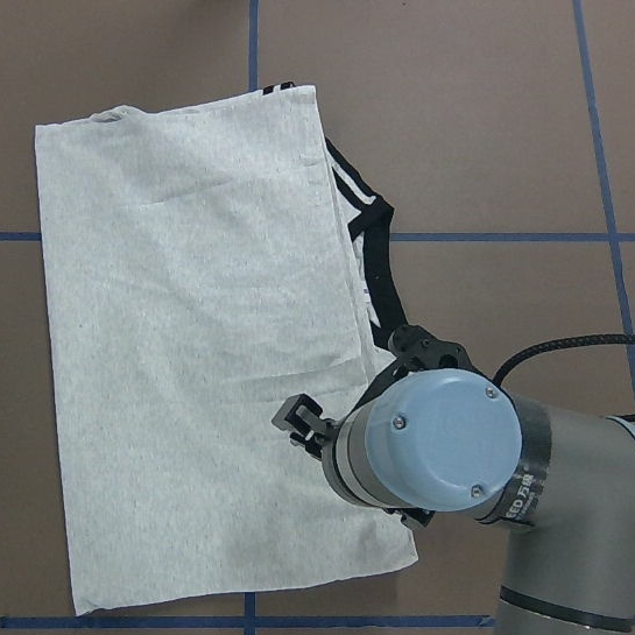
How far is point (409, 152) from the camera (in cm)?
94.0
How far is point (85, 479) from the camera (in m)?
0.791
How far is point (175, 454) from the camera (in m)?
0.808
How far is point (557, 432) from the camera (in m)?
0.465
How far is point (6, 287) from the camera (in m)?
0.875
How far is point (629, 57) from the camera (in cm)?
98.8
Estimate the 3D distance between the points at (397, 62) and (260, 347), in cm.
40.4
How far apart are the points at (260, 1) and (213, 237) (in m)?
0.334
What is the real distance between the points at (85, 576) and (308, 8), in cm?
71.7
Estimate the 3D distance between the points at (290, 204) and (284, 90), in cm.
13.8
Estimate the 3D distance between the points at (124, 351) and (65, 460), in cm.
12.6
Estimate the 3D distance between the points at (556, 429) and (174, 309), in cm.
48.3
